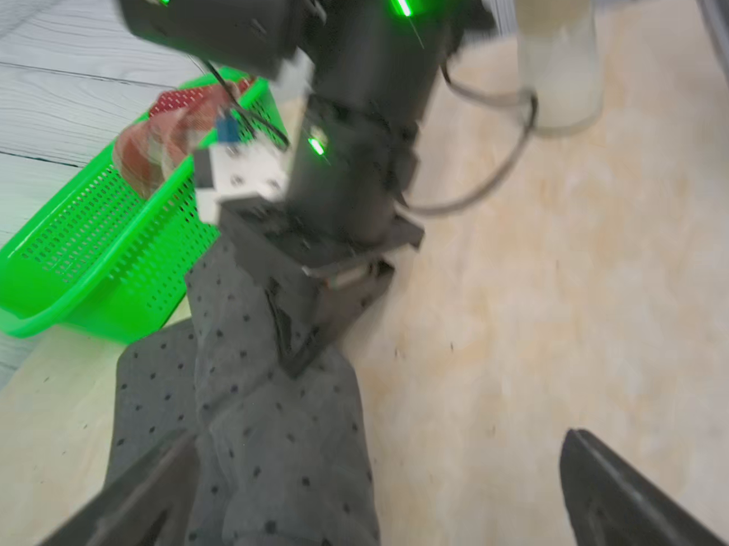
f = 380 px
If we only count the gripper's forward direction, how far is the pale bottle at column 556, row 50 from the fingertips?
I'd say 236 mm.
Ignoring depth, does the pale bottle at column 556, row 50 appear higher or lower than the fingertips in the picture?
In the picture, the pale bottle at column 556, row 50 appears higher than the fingertips.
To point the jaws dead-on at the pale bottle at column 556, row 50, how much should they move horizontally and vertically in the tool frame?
To center the pale bottle at column 556, row 50 on the tool axis, the gripper moves 141 mm to the right and 71 mm up.
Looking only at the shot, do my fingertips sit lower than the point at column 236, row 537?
No.
